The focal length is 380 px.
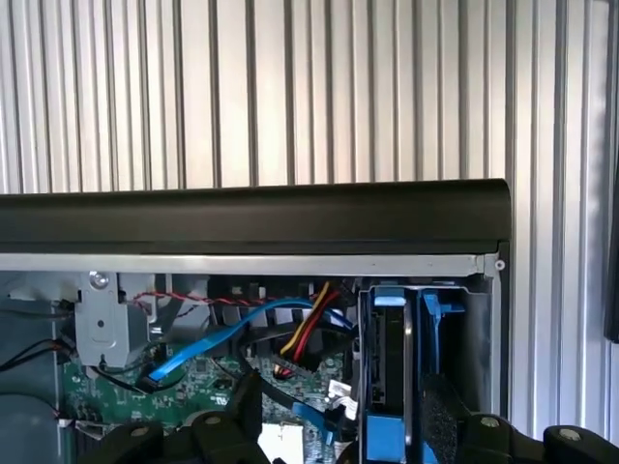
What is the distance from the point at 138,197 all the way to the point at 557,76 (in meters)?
0.359

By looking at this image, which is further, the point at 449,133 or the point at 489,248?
the point at 449,133

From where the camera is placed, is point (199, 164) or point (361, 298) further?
point (199, 164)

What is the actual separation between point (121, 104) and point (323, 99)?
0.223 meters

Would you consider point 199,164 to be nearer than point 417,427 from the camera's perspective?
No

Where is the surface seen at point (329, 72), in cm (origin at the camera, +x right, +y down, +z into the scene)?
(2.0, -15.9, 37.0)

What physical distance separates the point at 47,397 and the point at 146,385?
0.220m

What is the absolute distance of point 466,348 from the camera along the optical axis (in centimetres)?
24.0

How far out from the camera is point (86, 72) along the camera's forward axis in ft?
1.374

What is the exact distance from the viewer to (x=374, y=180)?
14.45 inches

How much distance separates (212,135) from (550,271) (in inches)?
13.86

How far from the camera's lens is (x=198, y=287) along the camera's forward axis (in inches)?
11.52

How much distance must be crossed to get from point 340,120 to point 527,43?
178 mm

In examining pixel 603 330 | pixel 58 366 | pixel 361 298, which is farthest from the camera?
pixel 58 366

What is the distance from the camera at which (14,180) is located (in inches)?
17.49

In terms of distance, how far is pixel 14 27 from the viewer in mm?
433

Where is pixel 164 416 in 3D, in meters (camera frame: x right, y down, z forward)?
(-0.151, 0.189, 0.397)

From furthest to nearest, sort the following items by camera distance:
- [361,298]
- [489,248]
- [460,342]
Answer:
[460,342]
[361,298]
[489,248]

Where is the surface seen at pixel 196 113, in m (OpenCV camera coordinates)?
(-0.117, -0.129, 0.396)

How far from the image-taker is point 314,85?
0.372 meters

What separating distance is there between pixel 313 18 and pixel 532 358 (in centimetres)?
38.4

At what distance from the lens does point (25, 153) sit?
44.0 centimetres

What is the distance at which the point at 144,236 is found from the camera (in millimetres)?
223
